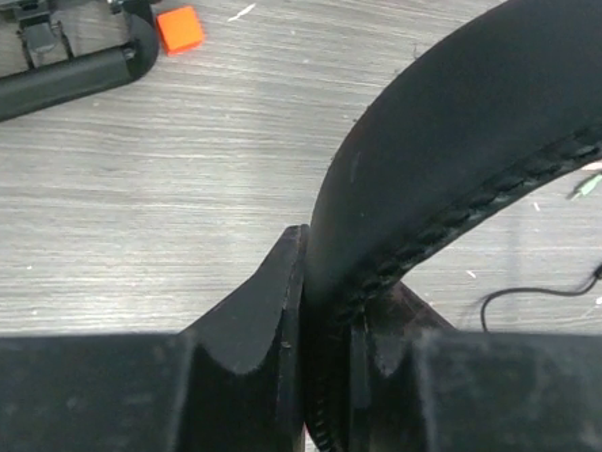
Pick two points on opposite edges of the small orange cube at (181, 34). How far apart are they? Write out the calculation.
True size ≈ 2.9 cm
Edges: (174, 10), (187, 51)
Size in the image = √((187 − 174)² + (51 − 10)²) = 43 px
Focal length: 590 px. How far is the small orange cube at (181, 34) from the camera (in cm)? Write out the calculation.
Depth = focal length × true size ÷ size in the image = 590 × 2.9 ÷ 43 = 39.8 cm
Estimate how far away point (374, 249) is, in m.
0.080
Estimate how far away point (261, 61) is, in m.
0.452
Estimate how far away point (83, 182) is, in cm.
40.1
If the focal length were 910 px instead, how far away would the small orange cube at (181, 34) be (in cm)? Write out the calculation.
Depth = focal length × true size ÷ size in the image = 910 × 2.9 ÷ 43 = 61.4 cm
